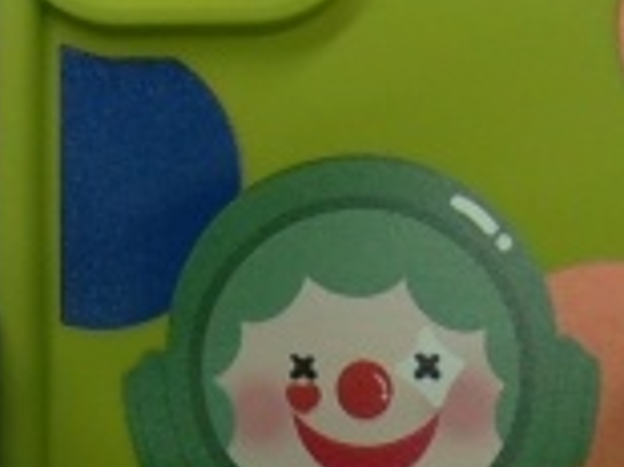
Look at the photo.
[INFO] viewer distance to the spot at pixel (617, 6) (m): 0.086
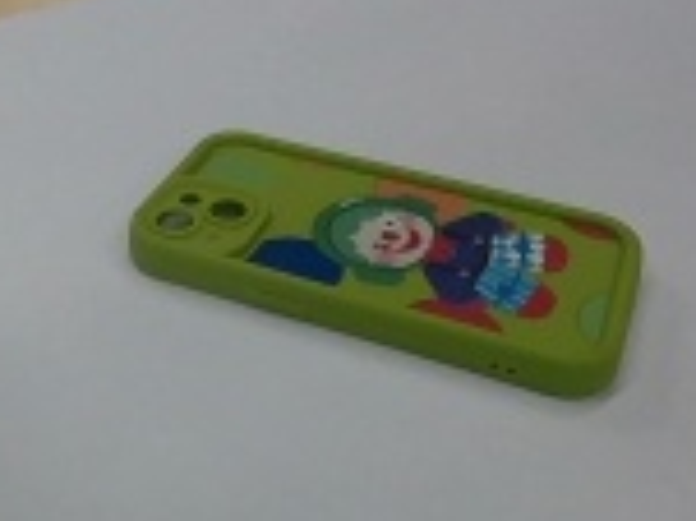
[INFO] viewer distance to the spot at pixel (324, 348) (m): 0.288
